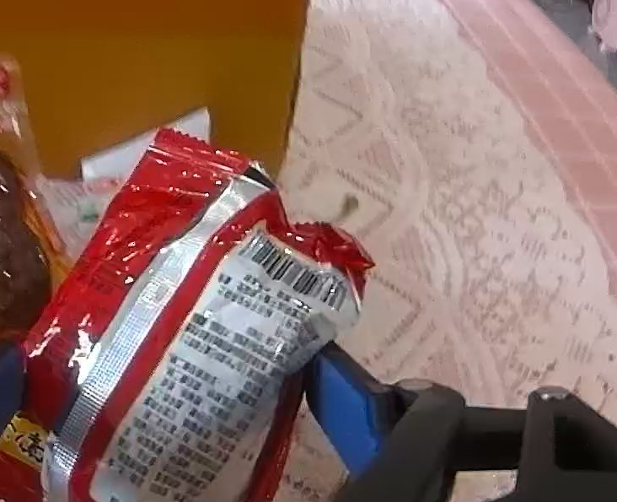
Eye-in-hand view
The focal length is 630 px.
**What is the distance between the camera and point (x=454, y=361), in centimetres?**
26.4

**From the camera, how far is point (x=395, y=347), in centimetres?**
26.4

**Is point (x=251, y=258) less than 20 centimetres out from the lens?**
Yes.

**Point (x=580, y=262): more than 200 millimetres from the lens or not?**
Yes.

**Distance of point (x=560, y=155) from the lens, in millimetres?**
392

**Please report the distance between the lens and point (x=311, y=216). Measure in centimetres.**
30.9

